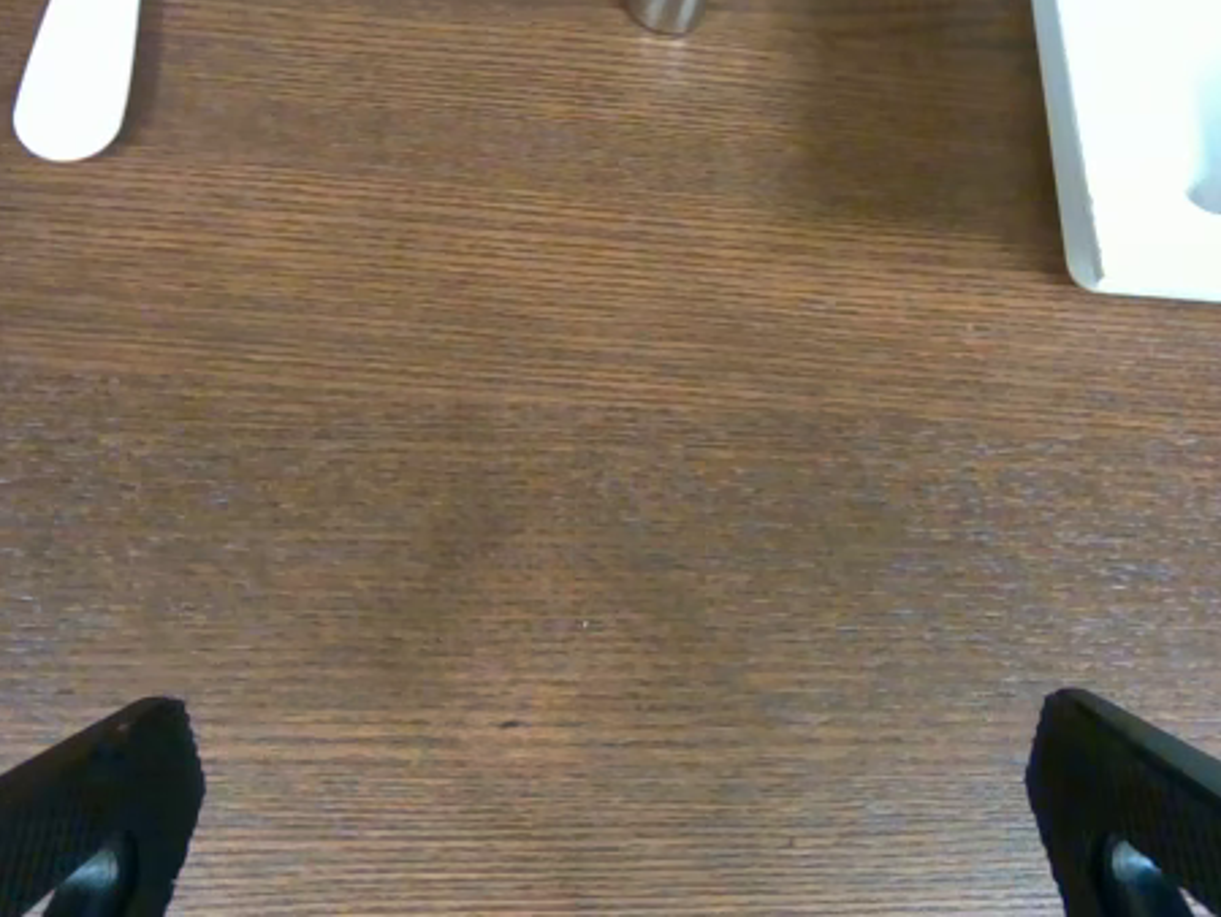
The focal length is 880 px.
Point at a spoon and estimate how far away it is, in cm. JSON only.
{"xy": [71, 93], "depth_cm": 19.2}
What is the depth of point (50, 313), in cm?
18.1
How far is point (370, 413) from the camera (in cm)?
18.0
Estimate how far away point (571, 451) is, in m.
0.182
